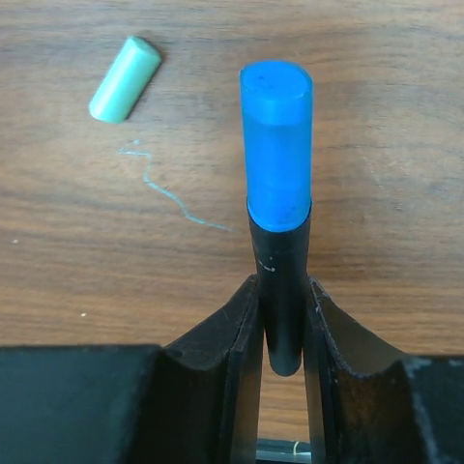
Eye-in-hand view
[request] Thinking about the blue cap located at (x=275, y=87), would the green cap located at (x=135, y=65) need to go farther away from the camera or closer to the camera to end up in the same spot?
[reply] Closer.
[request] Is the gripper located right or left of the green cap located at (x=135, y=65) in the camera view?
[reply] Right.
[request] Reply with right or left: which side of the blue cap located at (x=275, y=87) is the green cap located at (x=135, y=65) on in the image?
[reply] Left.
